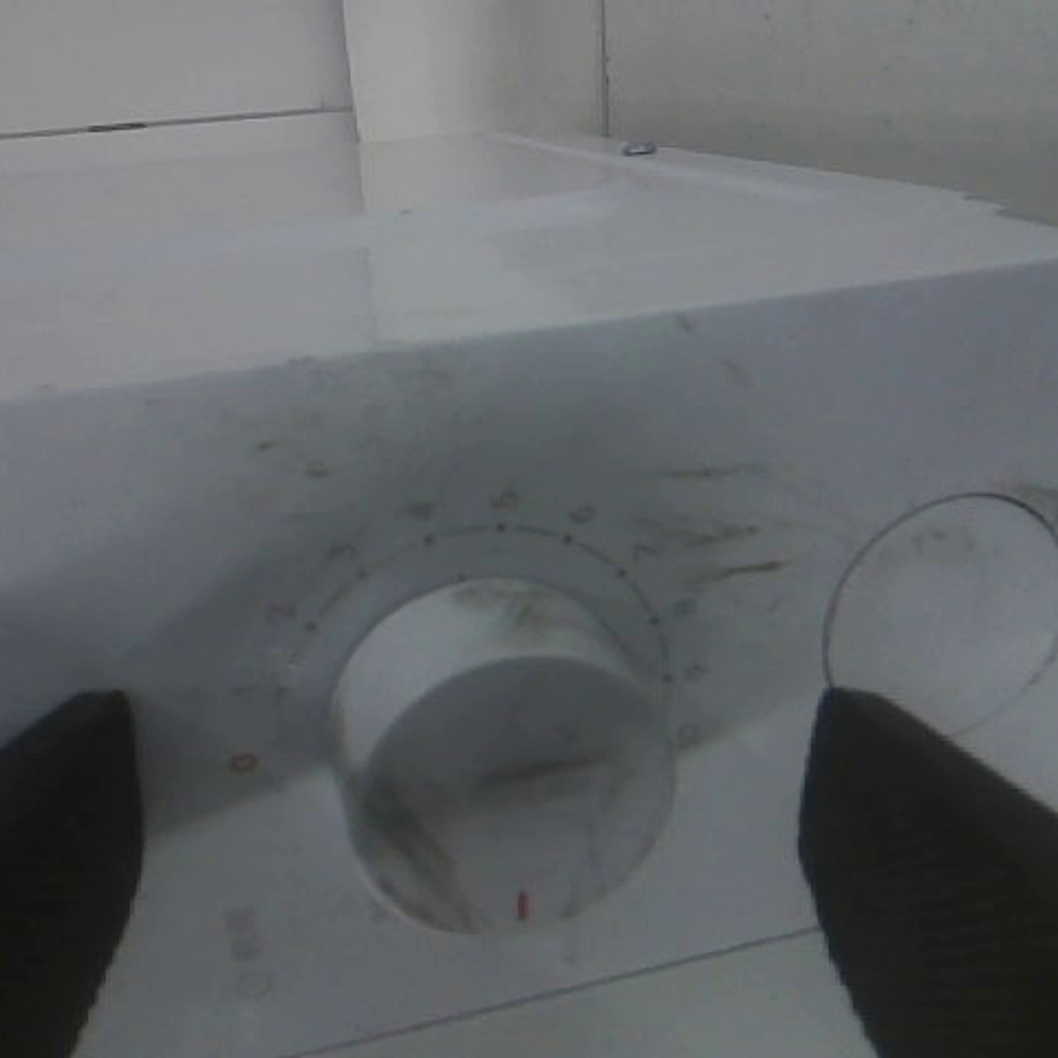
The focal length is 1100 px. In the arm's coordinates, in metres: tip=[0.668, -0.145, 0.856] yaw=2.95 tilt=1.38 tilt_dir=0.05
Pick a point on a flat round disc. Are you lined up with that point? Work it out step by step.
Flat round disc: pixel (948, 609)
Going straight down, the gripper lands at: (465, 771)
Offset right in the image: about -0.014 m, after correcting for the viewing angle (in raw pixels, the point is right of the landing spot)
Offset up in the image: about 0.000 m
Image right, in the arm's axes = (cos(yaw), sin(yaw)) = (cos(2.95), sin(2.95)) = (-0.982, 0.190)
Image up, in the arm's axes = (-sin(yaw), cos(yaw)) = (-0.190, -0.982)
Move = offset right * image right + offset up * image up = -0.014 * (-0.982, 0.190) + 0.000 * (-0.190, -0.982) = (0.014, -0.003) m
New position = tip + move = (0.668, -0.145) + (0.014, -0.003) = (0.682, -0.148) m
Distance to move = sqrt(0.014^2 + (-0.003)^2) = 0.014 m
Lined up (within 0.02 m)? 0.014 < 0.02, so yes
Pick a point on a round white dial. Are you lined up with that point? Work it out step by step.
Round white dial: pixel (503, 739)
Going straight down, the gripper lands at: (465, 771)
Offset right in the image: about 0.002 m
Offset up in the image: about 0.005 m
Image right, in the arm's axes = (cos(yaw), sin(yaw)) = (cos(2.95), sin(2.95)) = (-0.982, 0.190)
Image up, in the arm's axes = (-sin(yaw), cos(yaw)) = (-0.190, -0.982)
Move = offset right * image right + offset up * image up = 0.002 * (-0.982, 0.190) + 0.005 * (-0.190, -0.982) = (-0.003, -0.005) m
New position = tip + move = (0.668, -0.145) + (-0.003, -0.005) = (0.665, -0.150) m
Distance to move = sqrt((-0.003)^2 + (-0.005)^2) = 0.006 m
Lined up (within 0.02 m)? 0.006 < 0.02, so yes
